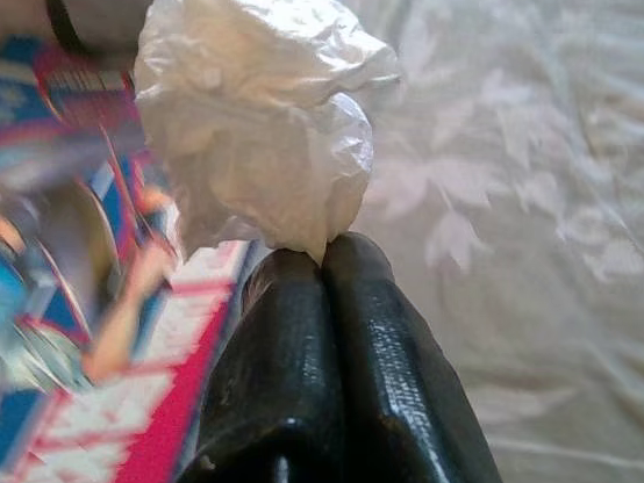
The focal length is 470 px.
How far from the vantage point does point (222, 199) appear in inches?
3.71

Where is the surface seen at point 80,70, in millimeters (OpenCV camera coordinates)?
(-122, -87, 230)

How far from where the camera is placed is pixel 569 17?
12.16 inches

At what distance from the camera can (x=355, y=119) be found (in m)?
0.094

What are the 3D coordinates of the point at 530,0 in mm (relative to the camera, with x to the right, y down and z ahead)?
(140, -162, 313)

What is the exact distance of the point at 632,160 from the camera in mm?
258

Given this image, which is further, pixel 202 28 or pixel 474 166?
pixel 474 166

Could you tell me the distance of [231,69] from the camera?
0.087 metres

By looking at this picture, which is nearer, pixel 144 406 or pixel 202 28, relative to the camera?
pixel 202 28

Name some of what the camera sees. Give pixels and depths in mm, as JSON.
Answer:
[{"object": "glossy blue-and-pink comic book", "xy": [50, 308], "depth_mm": 177}, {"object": "crumpled white paper wad", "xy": [262, 116], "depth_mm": 88}]

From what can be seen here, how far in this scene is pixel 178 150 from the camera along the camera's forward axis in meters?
0.093

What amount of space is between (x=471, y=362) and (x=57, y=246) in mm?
178

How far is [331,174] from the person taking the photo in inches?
3.58

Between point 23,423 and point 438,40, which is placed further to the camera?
point 438,40

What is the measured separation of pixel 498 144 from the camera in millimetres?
253

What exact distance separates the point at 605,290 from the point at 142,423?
0.207m

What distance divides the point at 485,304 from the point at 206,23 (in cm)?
16.9

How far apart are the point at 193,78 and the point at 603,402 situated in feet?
0.665
